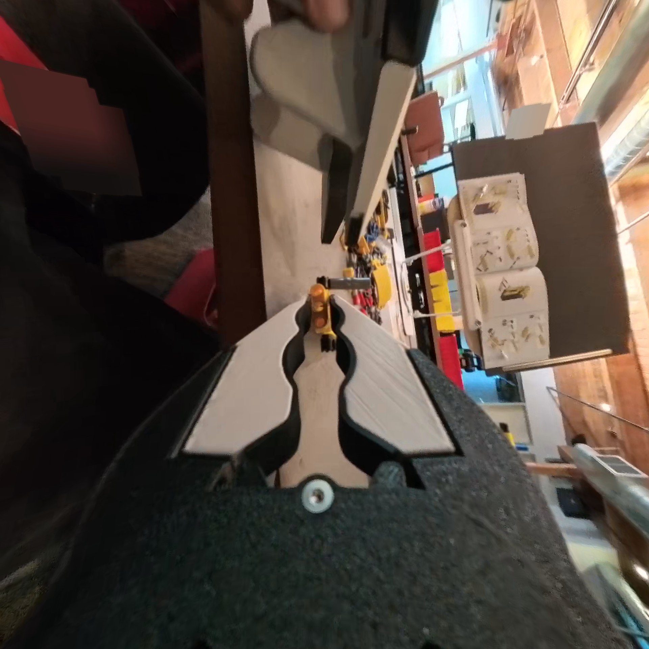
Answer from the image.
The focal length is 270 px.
Question: Quick one: depth of pixel 282,374 (centimeters)? Round it.
Answer: 8

Question: Quick one: depth of pixel 180,323 (centimeters)? Round it.
Answer: 24

Question: Quick one: depth of pixel 526,272 (centimeters)? Round it.
Answer: 52

